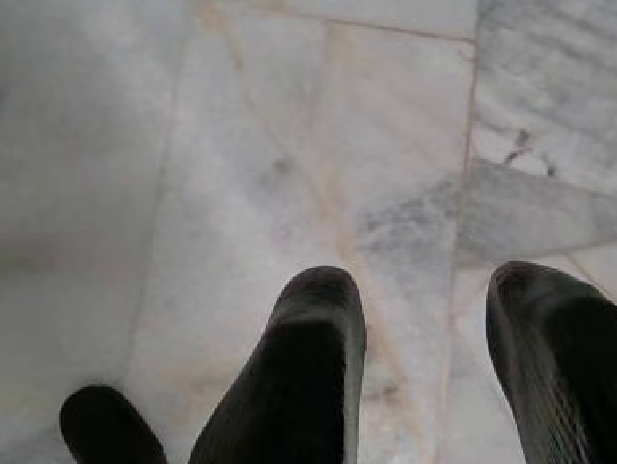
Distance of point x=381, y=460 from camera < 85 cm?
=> yes
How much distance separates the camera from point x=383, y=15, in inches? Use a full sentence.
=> From where the picture was taken, point x=383, y=15 is about 28.4 in away.
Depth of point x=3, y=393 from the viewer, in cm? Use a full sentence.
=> In camera coordinates, point x=3, y=393 has a depth of 66.4 cm.
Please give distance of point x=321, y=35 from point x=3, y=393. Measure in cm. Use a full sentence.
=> The actual distance between point x=321, y=35 and point x=3, y=393 is close to 49.9 cm.
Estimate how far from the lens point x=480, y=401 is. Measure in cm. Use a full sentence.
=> From the viewpoint of this photo, point x=480, y=401 is 66.5 cm away.
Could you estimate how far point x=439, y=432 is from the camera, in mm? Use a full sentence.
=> In this image, the depth of point x=439, y=432 is roughly 655 mm.
